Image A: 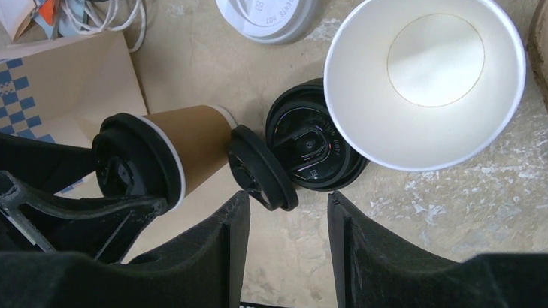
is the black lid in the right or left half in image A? Left
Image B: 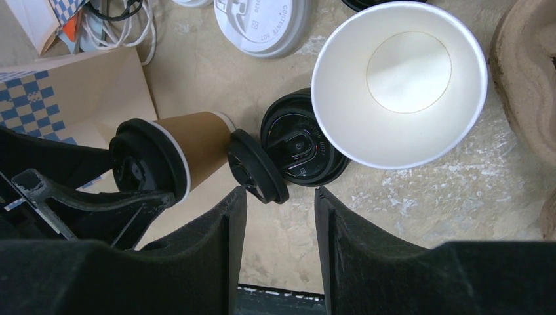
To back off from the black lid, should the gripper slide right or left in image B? Right
